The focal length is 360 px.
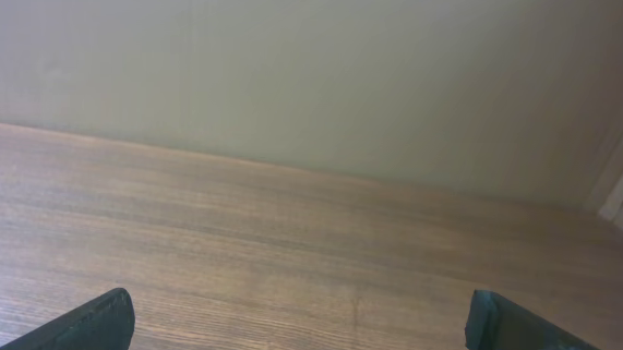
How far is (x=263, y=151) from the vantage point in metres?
0.636

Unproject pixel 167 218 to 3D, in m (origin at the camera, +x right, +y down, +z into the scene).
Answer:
(-0.179, 0.054, 0.435)

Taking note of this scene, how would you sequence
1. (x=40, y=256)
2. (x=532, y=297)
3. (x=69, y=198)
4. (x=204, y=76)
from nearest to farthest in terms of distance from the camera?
(x=40, y=256) → (x=532, y=297) → (x=69, y=198) → (x=204, y=76)

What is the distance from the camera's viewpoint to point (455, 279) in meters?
0.412

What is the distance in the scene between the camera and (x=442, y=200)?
59.8cm

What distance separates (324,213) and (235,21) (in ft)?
1.071

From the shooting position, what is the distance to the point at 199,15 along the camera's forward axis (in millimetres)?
546

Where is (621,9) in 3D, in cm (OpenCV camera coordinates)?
(45.2, -24.2, 52.1)

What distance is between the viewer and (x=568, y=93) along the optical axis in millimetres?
574

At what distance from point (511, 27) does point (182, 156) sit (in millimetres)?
562

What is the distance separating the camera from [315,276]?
1.252 ft

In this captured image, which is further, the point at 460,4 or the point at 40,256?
the point at 460,4

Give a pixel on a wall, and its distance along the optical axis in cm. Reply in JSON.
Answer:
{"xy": [310, 71], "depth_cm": 57.5}

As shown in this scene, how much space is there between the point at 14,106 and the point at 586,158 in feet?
3.327

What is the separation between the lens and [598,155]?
614 millimetres

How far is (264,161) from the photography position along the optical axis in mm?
633

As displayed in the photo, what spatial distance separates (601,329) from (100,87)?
30.36 inches

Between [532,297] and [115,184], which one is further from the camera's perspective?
[115,184]
